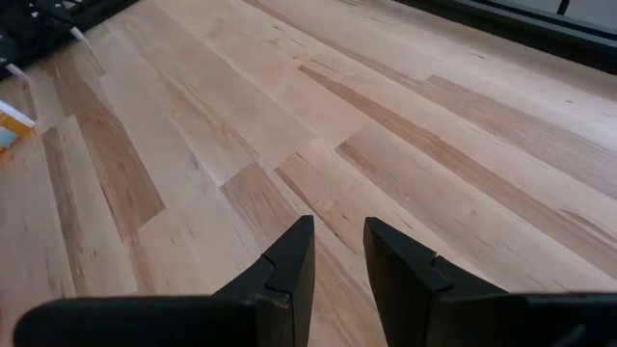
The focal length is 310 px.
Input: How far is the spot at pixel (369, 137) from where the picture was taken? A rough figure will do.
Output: 25 centimetres
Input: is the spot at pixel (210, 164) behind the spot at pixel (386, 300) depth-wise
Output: Yes
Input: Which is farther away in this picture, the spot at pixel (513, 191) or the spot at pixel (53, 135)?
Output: The spot at pixel (53, 135)
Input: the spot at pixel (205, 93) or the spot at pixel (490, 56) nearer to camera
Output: The spot at pixel (490, 56)
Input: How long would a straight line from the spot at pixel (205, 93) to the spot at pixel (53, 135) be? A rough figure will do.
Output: 20 centimetres
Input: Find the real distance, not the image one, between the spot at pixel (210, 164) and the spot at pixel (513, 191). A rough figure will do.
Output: 24 centimetres
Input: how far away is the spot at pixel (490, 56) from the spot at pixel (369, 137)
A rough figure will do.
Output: 13 centimetres
